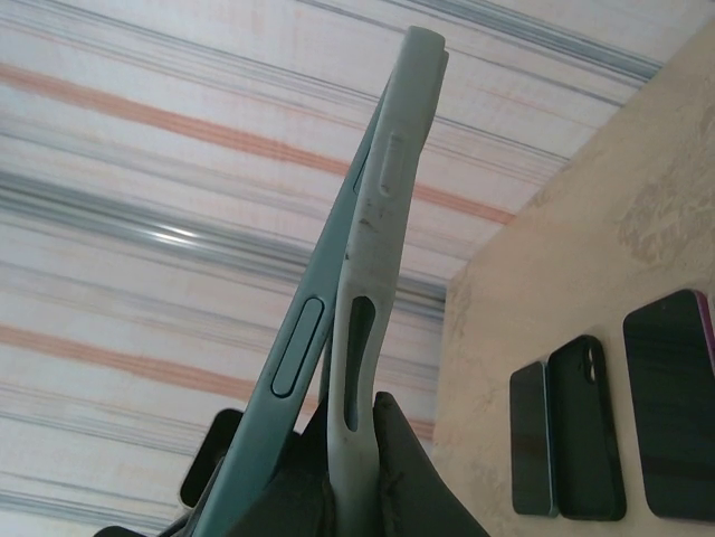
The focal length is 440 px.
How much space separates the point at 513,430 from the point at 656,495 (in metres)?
0.193

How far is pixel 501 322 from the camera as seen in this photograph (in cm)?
60.2

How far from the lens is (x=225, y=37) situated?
1.547 feet

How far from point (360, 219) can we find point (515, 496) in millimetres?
476

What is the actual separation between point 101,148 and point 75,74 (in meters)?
0.145

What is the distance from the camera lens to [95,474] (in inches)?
26.51

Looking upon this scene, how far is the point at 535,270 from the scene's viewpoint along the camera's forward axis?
54.5cm

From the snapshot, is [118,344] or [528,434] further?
[118,344]

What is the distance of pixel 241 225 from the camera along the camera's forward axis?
32.15 inches

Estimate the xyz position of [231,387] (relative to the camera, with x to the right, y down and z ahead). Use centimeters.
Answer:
(-21.5, 21.2, 76.6)

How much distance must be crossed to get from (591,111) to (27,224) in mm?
932

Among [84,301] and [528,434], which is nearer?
[528,434]

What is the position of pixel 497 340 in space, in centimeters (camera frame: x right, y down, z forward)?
(19.4, 10.1, 59.6)

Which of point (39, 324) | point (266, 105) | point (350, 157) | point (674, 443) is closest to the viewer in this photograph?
point (674, 443)

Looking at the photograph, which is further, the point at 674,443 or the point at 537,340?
the point at 537,340

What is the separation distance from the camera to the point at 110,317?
77.3 cm

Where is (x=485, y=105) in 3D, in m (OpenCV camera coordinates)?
(0.145, -0.178, 0.487)

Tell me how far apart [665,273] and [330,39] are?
0.376 m

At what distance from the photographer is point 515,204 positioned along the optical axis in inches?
24.48

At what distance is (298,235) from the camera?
814 mm

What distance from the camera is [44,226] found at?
0.815m

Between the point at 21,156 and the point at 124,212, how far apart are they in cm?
17.8

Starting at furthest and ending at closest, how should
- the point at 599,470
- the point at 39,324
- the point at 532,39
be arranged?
the point at 39,324 > the point at 532,39 > the point at 599,470
